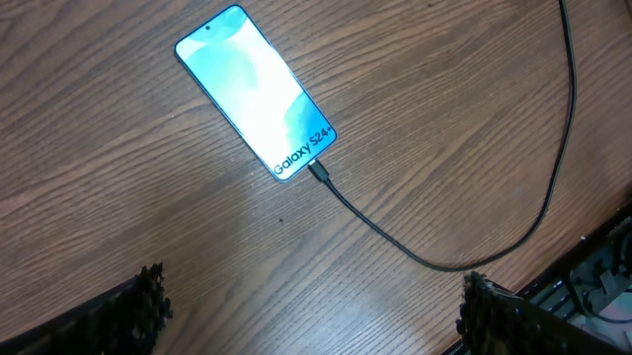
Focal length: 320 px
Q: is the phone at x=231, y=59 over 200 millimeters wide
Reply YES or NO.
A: NO.
